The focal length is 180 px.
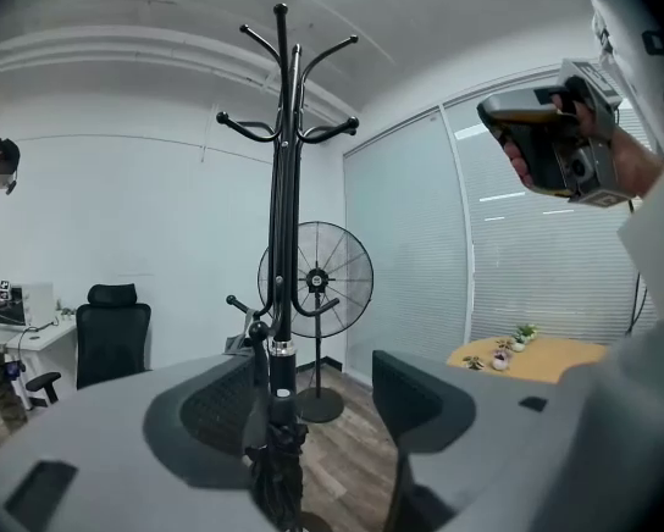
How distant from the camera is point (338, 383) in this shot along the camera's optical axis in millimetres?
1598

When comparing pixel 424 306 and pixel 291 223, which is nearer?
pixel 291 223

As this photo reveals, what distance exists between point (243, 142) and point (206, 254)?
1.114m

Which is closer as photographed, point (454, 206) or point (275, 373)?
point (275, 373)

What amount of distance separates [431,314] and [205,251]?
1.753 metres

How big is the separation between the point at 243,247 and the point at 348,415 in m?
1.589

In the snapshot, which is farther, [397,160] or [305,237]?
[397,160]

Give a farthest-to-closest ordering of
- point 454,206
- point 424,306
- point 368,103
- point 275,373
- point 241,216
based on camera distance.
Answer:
point 368,103
point 241,216
point 424,306
point 454,206
point 275,373

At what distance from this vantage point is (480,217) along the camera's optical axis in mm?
999

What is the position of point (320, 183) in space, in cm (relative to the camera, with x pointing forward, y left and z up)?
(193.7, 11.9, 91.7)

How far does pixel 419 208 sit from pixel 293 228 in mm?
1293

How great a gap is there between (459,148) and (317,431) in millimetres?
2188

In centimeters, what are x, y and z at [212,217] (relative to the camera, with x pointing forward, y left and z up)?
(126.5, 94.1, 39.0)

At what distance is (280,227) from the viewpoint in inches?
11.31

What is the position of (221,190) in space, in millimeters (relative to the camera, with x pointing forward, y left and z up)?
(1309, 908, 633)

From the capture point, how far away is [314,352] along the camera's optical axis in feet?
6.103

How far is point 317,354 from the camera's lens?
1.288 m

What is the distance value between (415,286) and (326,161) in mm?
1706

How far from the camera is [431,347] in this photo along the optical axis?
121.7cm

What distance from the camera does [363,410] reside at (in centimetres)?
122.2

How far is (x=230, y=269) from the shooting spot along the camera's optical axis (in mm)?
1356

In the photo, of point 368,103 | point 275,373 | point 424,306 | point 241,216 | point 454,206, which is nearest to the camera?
point 275,373

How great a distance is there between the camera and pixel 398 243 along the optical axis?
1.440 m
